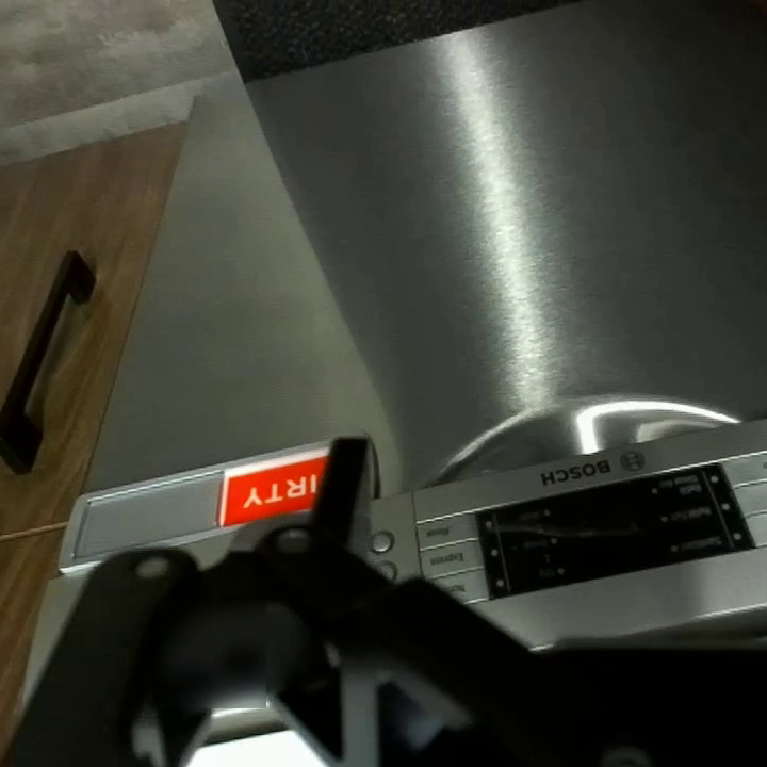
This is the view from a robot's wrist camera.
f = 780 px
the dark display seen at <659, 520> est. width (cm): 4.2
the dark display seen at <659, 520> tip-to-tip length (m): 0.119
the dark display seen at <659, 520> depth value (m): 0.362
